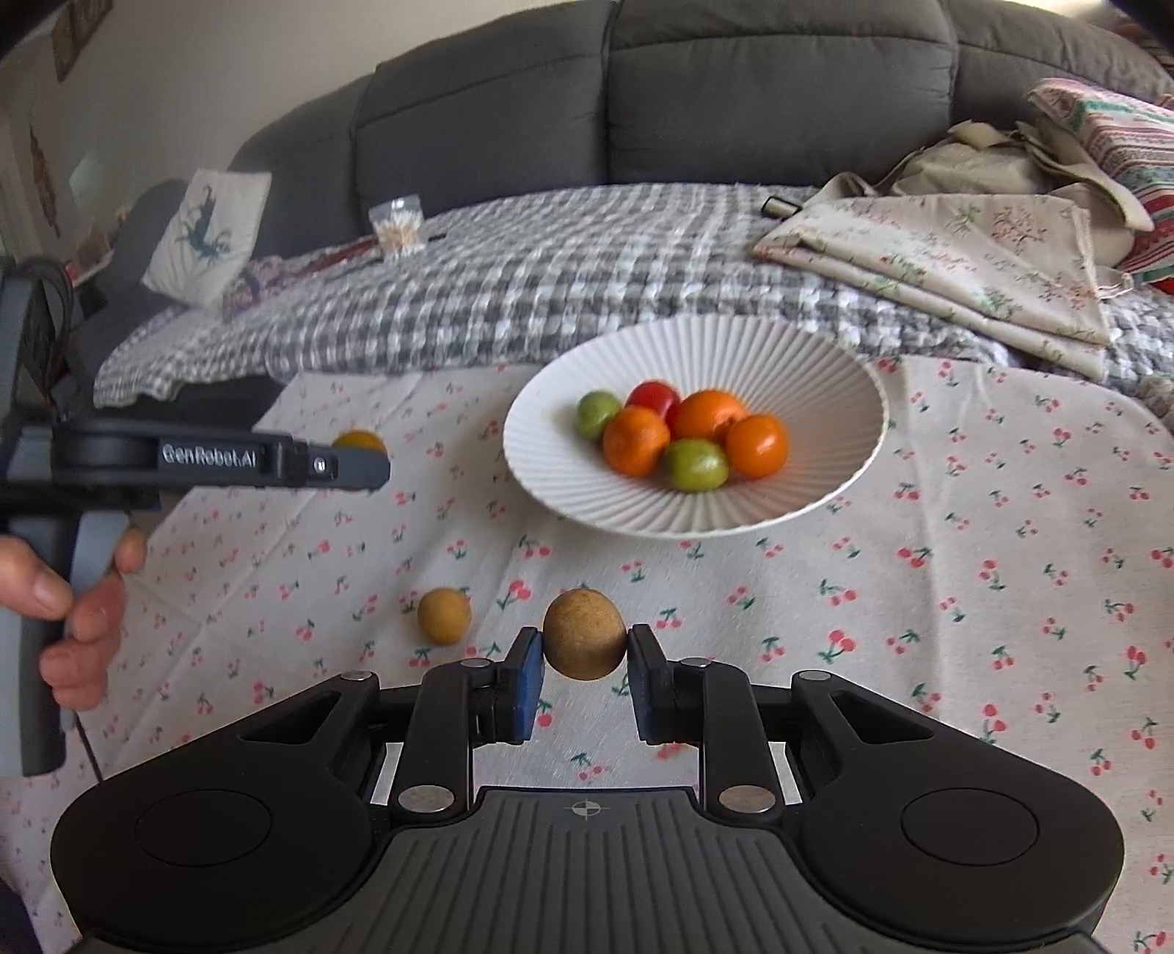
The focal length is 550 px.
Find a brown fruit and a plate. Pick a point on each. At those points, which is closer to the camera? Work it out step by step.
Brown fruit: pixel (584, 633), depth ≈ 12.8 cm
Plate: pixel (822, 368), depth ≈ 30.8 cm
Depths: 12.8 < 30.8
Closer: brown fruit
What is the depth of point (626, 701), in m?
0.214
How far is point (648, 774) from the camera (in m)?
0.186
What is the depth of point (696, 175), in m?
0.729
